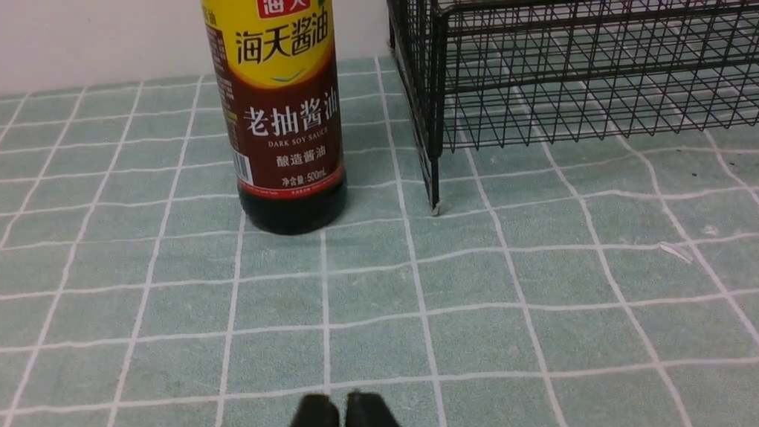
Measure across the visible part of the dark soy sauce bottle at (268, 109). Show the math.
Real span ≈ 5.9 cm
Opposite edges: (223, 113), (340, 105)
Span in pixels = sqrt((340 - 223)^2 + (113 - 105)^2) = 117 px
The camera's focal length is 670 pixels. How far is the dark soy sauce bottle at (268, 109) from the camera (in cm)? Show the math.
Distance = focal length * real span / span in pixels = 670 * 5.9 / 117 = 33.8 cm
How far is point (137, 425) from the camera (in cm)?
27.7
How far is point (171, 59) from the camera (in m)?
0.54
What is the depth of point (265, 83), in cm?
31.1
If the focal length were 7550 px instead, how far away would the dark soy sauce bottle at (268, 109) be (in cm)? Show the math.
Distance = focal length * real span / span in pixels = 7550 * 5.9 / 117 = 380.7 cm
